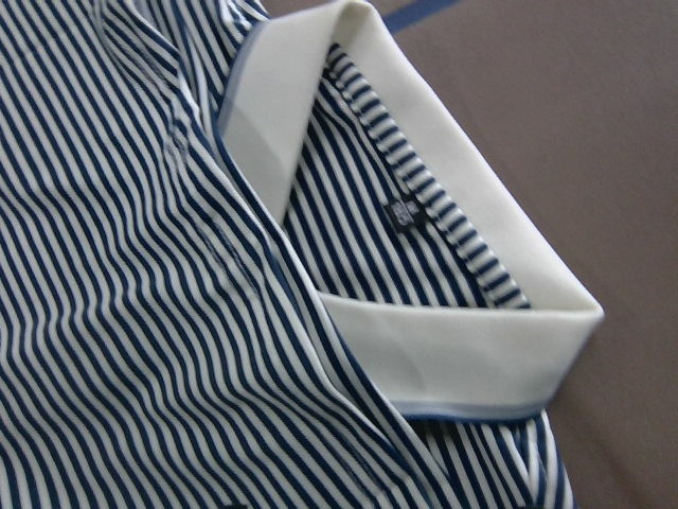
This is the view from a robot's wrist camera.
**Question:** Compute the norm of the vector from the spot at pixel (29, 454) to the spot at pixel (3, 367).
a) 21 mm
b) 37 mm
c) 7 mm
d) 12 mm
**Answer:** b) 37 mm

**Question:** So is the spot at pixel (208, 288) further from the camera than 420 mm, would you say?
a) No
b) Yes
**Answer:** a) No

**Question:** How far is the spot at pixel (131, 250) from me, looking through this camera?
a) 400 mm
b) 204 mm
**Answer:** b) 204 mm

**Question:** Please tell me the depth of the spot at pixel (512, 422) as seen from the camera.
a) 173 mm
b) 116 mm
c) 259 mm
d) 77 mm
**Answer:** a) 173 mm

**Question:** I'm wondering how far the spot at pixel (164, 49) is from the spot at pixel (131, 250).
a) 191 mm
b) 43 mm
c) 90 mm
d) 403 mm
**Answer:** c) 90 mm

**Question:** is the camera less than 300 mm away from the spot at pixel (29, 454)
a) No
b) Yes
**Answer:** b) Yes

